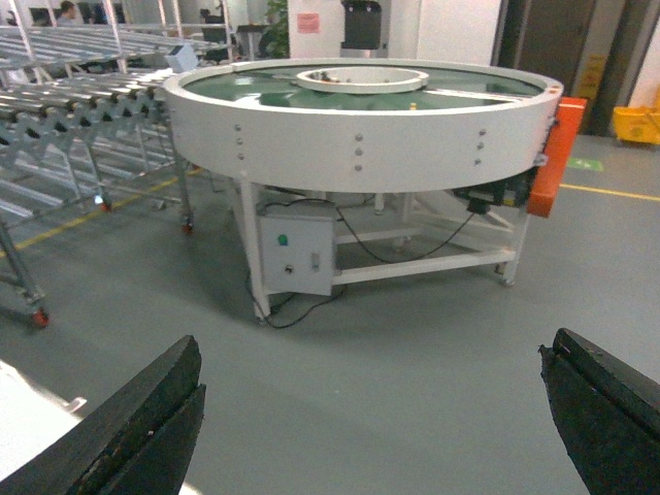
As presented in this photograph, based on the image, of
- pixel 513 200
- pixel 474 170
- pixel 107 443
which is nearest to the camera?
pixel 107 443

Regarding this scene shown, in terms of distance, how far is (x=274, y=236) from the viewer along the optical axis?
1463 mm

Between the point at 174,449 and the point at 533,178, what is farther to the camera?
the point at 533,178

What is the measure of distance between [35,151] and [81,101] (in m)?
0.29

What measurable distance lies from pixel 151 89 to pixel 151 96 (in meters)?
0.03

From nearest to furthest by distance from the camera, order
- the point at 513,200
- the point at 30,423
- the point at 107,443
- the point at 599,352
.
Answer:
1. the point at 107,443
2. the point at 599,352
3. the point at 30,423
4. the point at 513,200

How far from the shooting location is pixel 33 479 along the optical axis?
0.210 ft

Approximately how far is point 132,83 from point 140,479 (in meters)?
2.44

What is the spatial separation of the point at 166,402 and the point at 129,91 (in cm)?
220.2

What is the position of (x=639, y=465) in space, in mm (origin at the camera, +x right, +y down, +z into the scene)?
(53, 37, 74)

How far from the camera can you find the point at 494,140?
4.267ft

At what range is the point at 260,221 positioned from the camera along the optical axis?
1.44m

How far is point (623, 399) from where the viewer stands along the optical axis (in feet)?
0.26

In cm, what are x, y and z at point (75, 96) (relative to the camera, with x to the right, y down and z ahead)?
(-109.7, -67.0, 172.7)

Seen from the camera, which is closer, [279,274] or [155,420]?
[155,420]

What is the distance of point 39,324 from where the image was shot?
65.28 inches

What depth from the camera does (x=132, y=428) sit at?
2.81 inches

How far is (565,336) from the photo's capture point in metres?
0.10

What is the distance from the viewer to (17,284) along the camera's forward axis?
1.59 metres

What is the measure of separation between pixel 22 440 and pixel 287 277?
47.23 inches

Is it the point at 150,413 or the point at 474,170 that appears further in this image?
the point at 474,170

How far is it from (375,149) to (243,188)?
1.511 feet

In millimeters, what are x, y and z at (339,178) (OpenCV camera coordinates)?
(0, -237, 1261)
